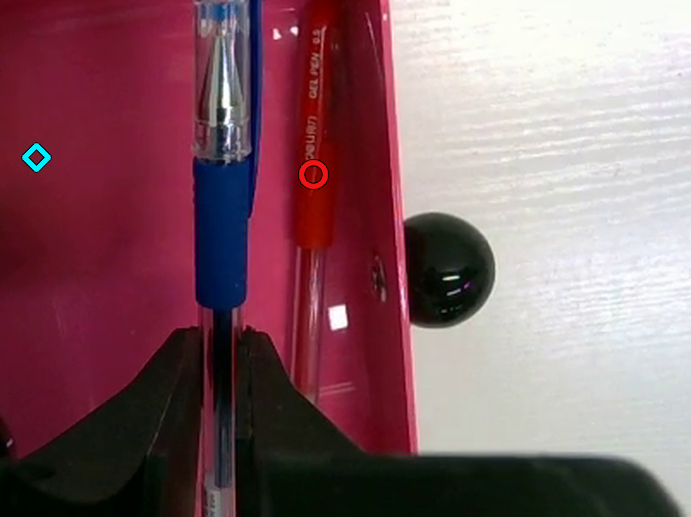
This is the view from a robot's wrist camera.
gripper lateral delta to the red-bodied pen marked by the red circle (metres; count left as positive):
-0.024
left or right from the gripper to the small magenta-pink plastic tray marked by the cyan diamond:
left
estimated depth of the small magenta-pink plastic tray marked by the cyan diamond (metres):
0.177
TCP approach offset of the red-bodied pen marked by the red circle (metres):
0.047
